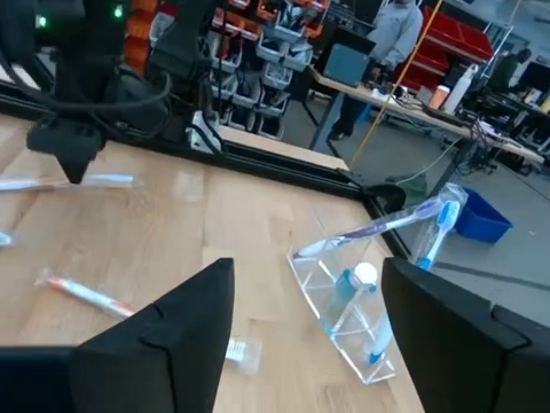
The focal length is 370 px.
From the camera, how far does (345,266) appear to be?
1.665ft

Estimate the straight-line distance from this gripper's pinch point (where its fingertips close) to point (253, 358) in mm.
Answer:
257

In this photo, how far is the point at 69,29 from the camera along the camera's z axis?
0.969 feet

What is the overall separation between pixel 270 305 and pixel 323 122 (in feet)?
7.58

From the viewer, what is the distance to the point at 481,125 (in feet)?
8.73

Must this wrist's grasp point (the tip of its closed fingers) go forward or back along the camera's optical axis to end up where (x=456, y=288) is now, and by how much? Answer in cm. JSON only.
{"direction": "back", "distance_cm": 2.6}

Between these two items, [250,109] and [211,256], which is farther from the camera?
[250,109]

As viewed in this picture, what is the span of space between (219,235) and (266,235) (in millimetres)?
69

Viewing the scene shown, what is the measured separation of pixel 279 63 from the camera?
6.857 feet

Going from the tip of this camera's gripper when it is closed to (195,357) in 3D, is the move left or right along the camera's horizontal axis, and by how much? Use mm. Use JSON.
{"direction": "left", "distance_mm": 25}

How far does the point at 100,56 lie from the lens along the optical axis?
13.53 inches

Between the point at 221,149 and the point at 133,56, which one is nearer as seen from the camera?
the point at 221,149

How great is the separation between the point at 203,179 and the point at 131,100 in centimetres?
20.4

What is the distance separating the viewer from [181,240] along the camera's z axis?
435 millimetres

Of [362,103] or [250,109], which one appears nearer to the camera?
[250,109]

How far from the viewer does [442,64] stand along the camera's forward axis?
4.40m

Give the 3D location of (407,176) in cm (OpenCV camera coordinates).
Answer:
(117.1, -26.9, 328.8)

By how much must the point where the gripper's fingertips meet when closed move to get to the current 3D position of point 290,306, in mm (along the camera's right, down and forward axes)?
(7, 91, 297)

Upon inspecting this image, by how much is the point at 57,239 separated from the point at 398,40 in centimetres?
277.8

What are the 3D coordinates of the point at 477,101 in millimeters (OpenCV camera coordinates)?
(1603, -831, 2935)

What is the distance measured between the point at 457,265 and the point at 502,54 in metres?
3.32

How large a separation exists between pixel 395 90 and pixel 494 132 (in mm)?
844

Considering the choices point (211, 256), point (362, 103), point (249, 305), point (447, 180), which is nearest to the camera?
point (249, 305)

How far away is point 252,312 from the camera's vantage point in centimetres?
38.1

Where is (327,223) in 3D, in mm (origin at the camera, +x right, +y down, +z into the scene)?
(83, 26, 591)

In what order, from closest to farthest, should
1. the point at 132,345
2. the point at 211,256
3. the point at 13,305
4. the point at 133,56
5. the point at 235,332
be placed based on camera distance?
the point at 132,345 < the point at 13,305 < the point at 235,332 < the point at 211,256 < the point at 133,56

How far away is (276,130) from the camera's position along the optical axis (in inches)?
92.23
